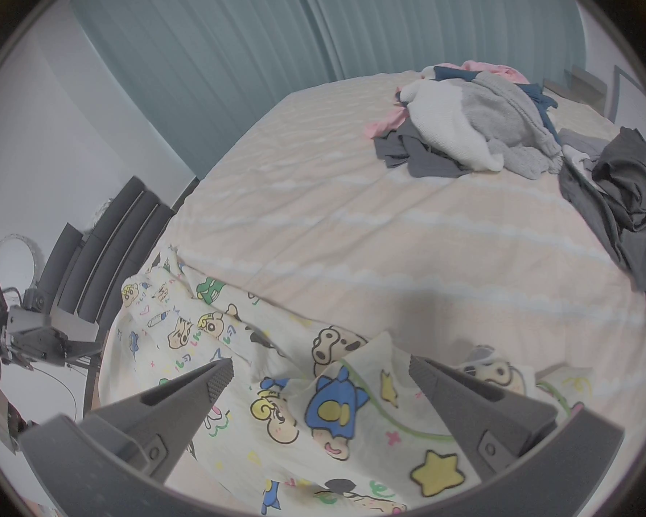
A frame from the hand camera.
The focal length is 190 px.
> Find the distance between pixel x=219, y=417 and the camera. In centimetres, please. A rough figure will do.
13 centimetres.
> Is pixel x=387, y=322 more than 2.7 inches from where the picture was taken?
yep
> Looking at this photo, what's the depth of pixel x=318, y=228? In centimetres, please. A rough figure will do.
About 22 centimetres from the camera.
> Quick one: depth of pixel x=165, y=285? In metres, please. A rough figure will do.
Approximately 0.24 metres.
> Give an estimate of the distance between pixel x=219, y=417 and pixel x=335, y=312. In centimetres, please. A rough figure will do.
About 15 centimetres.
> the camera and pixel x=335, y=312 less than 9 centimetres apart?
nope
